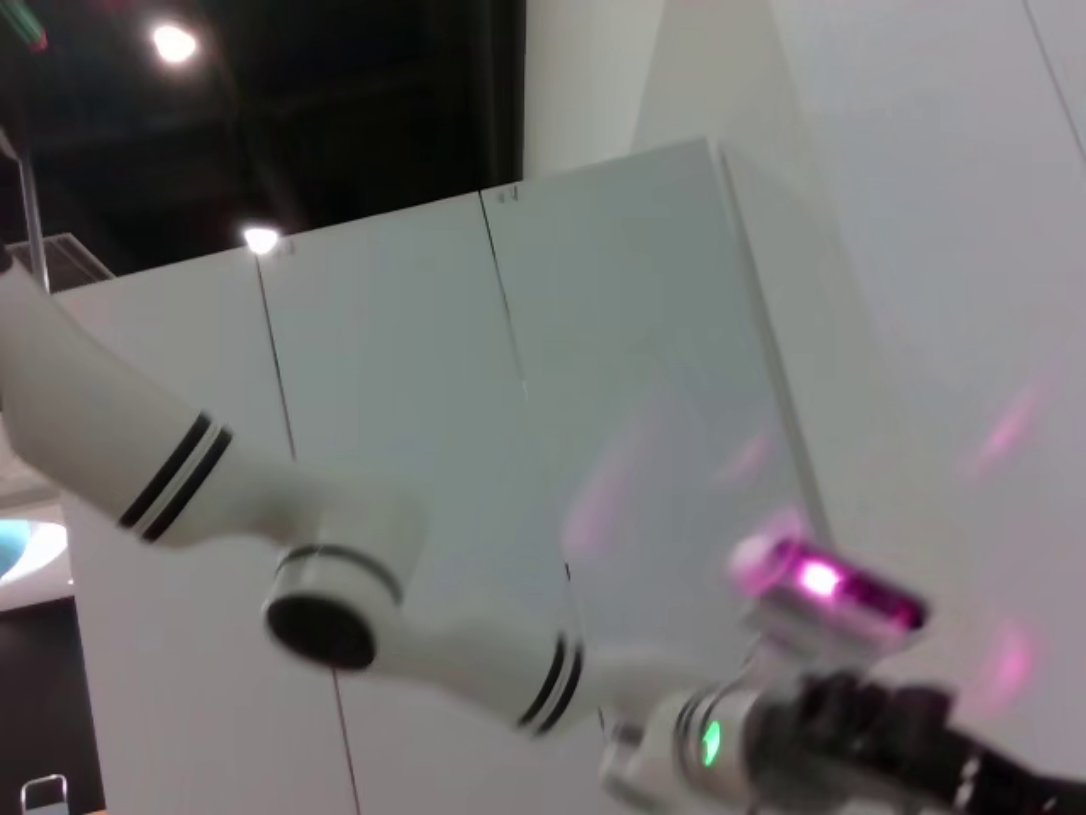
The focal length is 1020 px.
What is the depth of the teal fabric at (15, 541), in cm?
442.0
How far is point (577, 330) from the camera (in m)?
1.640
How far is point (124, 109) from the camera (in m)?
4.354
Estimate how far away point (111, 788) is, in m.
1.521
